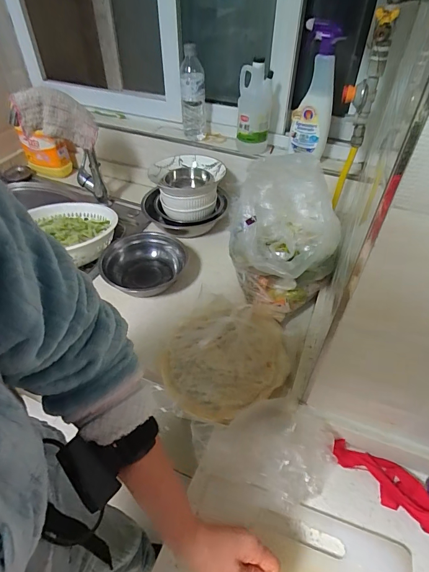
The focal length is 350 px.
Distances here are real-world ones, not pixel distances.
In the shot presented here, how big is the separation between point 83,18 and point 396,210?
1123mm

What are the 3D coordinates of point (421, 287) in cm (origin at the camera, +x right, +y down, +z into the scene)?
(21.4, 0.2, 36.4)

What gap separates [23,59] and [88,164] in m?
0.50

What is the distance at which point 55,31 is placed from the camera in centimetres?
106.4

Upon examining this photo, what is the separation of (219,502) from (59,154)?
3.664 feet

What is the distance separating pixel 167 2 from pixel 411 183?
2.716 ft

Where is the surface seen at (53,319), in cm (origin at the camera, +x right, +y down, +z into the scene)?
(-12.8, 2.7, 28.2)

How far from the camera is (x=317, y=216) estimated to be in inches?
27.12

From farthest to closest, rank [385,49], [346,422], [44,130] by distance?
[44,130], [385,49], [346,422]

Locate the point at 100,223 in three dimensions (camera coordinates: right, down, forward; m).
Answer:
(-0.319, -0.175, 0.991)

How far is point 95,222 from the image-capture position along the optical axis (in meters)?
1.00

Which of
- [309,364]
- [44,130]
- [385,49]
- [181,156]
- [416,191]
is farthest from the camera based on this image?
[181,156]

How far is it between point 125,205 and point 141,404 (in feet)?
2.69

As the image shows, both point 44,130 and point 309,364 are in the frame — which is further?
point 44,130

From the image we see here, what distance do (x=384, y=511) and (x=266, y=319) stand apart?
0.36m

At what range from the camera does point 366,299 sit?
1.323 feet

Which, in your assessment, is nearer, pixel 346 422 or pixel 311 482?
pixel 311 482

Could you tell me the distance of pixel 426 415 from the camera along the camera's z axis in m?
0.50

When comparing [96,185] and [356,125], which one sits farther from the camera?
[96,185]

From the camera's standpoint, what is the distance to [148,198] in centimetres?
96.6

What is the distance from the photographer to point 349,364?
485 millimetres

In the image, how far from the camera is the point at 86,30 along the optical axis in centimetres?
102.4

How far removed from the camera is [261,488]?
53.0cm
